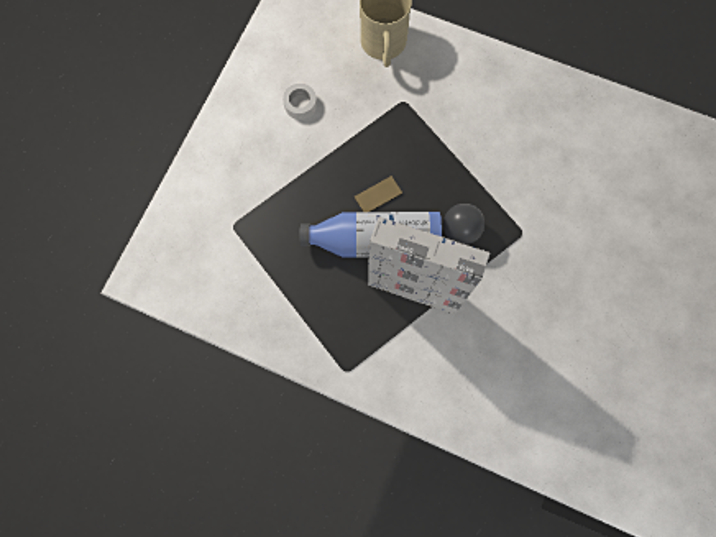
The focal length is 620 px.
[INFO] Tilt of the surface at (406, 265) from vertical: 0 degrees
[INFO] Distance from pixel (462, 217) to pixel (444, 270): 7.0 inches
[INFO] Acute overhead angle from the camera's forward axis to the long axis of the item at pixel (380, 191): 61 degrees
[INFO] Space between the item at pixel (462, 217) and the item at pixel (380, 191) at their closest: 2.9 inches
